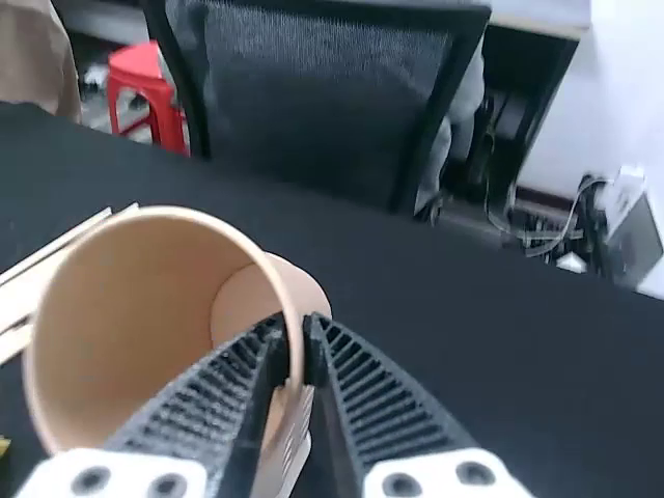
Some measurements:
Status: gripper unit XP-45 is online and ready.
**whether the surface at <137, 184> is farther from the viewer than the black office chair at <321, 92>
(Y/N)**
N

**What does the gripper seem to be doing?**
It seems to be gripping a paper cup by its rim.

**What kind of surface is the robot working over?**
A black tabletop

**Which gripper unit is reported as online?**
XP-45

**Depth ordering question: the surface at <212, 415> in front of the surface at <584, 459> relative to the camera? (Y/N)**
Y

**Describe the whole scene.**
A gripper with ribbed black fingers is at the rim of a cup with a tan inside, tipped over a dark table. Some pale, flat strips lie to the left of the cup. Behind the table are a dark mesh-backed chair, a red stool and some tangled cables.

